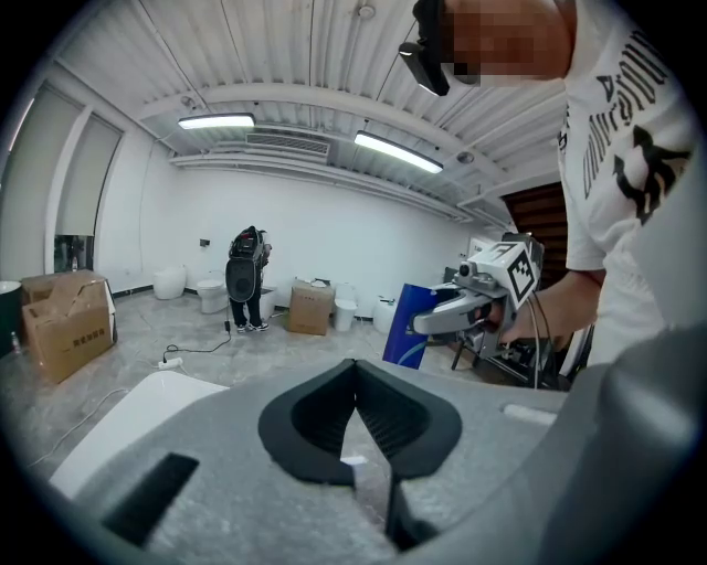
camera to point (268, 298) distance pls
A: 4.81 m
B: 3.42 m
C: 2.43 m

C

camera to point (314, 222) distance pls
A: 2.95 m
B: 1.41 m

A

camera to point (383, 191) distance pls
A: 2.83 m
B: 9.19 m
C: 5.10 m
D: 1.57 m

A

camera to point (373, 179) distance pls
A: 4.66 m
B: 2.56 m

B

